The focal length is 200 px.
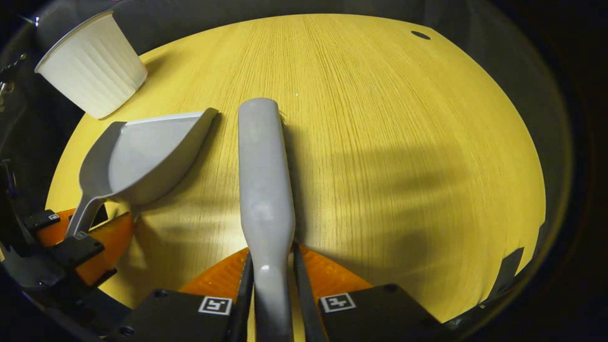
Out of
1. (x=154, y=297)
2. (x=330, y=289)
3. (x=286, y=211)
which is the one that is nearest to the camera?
(x=154, y=297)

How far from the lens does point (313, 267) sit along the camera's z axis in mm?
104

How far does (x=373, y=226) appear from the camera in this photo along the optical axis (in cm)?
16.4

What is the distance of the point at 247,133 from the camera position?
14.0 centimetres

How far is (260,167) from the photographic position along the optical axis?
0.417 ft

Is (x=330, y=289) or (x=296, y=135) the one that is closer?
(x=330, y=289)

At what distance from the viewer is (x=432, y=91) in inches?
9.11

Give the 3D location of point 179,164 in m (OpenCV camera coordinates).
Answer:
(-0.124, -0.007, 0.172)

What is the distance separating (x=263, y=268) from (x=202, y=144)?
6.73 inches

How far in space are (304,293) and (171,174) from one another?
0.564ft

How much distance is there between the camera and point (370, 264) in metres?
0.150

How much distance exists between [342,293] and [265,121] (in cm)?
13.5

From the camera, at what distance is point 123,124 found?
0.746ft

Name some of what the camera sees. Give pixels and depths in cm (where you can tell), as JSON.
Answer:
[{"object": "broom", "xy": [263, 187], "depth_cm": 12.1}, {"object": "dustpan", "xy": [139, 162]}]

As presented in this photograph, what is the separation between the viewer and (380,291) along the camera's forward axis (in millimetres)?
70

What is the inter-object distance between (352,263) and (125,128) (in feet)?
1.268

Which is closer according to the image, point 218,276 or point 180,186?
point 218,276

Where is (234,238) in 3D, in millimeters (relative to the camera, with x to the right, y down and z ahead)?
(-60, 69, 161)
